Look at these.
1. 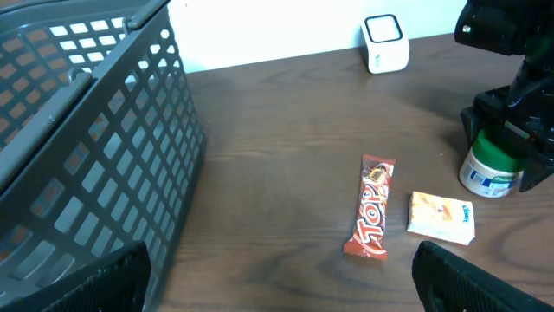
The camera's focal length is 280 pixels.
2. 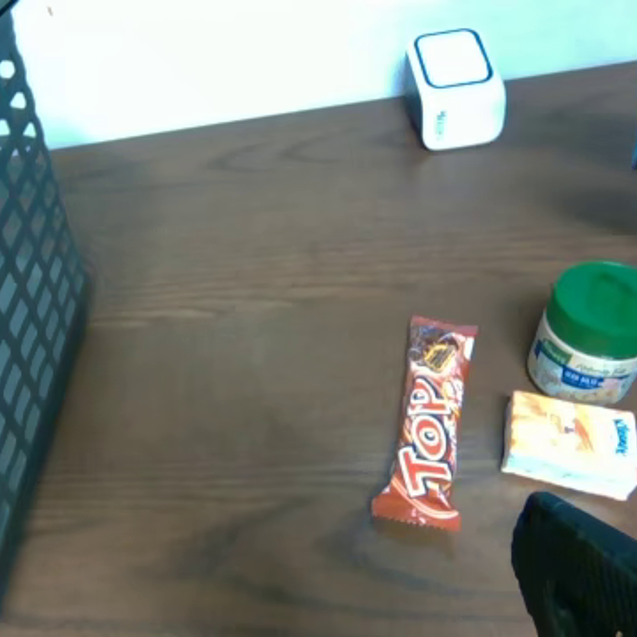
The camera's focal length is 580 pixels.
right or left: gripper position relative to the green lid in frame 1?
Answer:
Left
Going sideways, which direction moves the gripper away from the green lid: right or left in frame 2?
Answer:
Left
